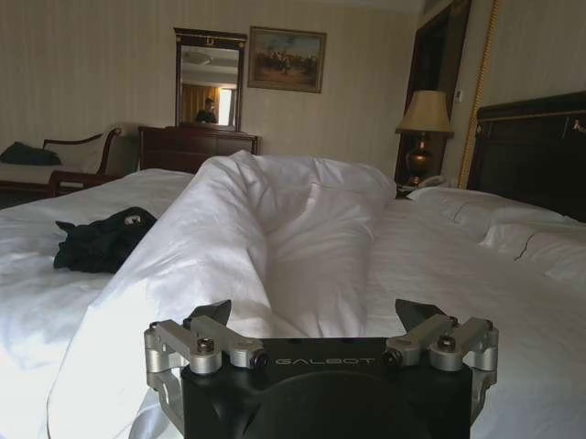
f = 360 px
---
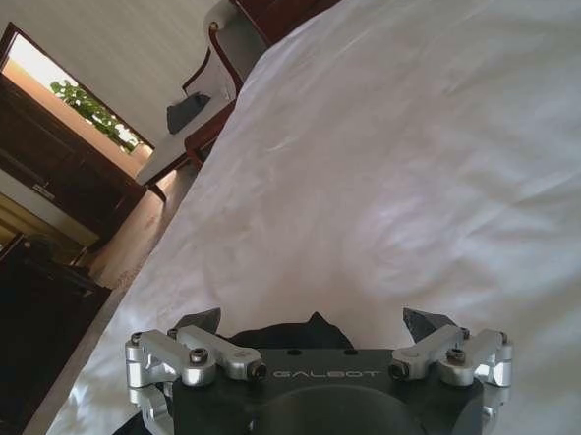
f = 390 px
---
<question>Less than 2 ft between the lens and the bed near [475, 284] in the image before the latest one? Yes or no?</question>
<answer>no</answer>
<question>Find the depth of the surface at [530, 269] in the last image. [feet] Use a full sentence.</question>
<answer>The surface at [530, 269] in the last image is at a depth of 0.8 ft.</answer>
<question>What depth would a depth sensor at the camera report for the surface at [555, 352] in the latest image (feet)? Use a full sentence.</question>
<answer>The z-distance from the camera to the surface at [555, 352] in the latest image is 0.7 ft.</answer>
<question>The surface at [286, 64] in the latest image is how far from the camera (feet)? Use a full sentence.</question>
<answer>The z-distance from the camera to the surface at [286, 64] in the latest image is 3.6 ft.</answer>
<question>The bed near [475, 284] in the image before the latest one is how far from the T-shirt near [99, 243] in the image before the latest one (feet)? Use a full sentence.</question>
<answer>The T-shirt near [99, 243] in the image before the latest one and the bed near [475, 284] in the image before the latest one sit about 2.9 ft from each other.</answer>
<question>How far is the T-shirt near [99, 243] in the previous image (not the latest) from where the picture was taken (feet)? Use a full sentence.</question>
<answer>The picture puts the T-shirt near [99, 243] in the previous image (not the latest) at a depth of 2.4 ft.</answer>
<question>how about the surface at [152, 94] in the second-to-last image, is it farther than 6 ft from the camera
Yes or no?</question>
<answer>yes</answer>
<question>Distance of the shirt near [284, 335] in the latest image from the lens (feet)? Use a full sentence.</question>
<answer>The shirt near [284, 335] in the latest image appears at a camera distance of 1.1 ft.</answer>
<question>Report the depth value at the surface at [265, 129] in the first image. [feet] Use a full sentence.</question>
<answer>The distance between the lens and the surface at [265, 129] in the first image is 12.9 ft.</answer>
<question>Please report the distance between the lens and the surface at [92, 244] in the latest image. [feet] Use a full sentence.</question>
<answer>From where the picture was taken, the surface at [92, 244] in the latest image is about 15.3 ft away.</answer>
